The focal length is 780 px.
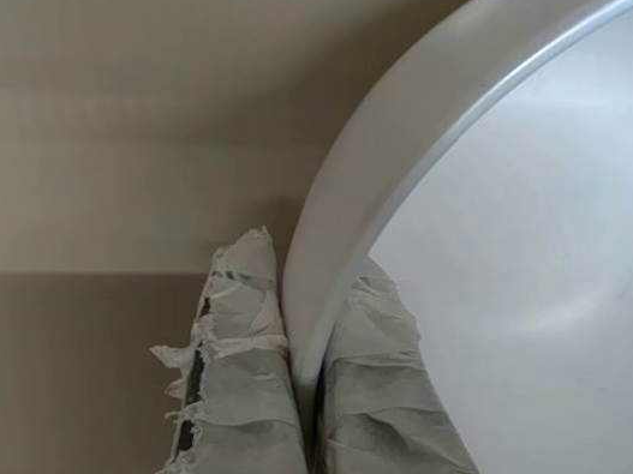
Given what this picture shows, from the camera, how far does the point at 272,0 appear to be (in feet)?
0.644

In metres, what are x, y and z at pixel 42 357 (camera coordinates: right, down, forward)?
(-0.074, 0.032, 0.204)

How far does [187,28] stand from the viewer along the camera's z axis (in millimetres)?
195

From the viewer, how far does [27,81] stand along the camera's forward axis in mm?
178

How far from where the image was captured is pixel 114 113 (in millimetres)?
193

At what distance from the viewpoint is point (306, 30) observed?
199 mm

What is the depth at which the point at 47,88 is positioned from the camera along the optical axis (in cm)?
18.2

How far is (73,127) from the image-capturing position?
18.6 cm

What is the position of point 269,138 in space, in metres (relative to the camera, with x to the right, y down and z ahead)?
(-0.013, -0.026, 0.210)

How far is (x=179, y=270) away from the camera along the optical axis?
219mm

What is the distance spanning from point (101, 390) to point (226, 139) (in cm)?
7.6

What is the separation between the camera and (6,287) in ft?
0.672

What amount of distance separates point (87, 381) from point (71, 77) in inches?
3.13

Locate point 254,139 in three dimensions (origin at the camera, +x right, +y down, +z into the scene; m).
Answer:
(-0.017, -0.026, 0.211)
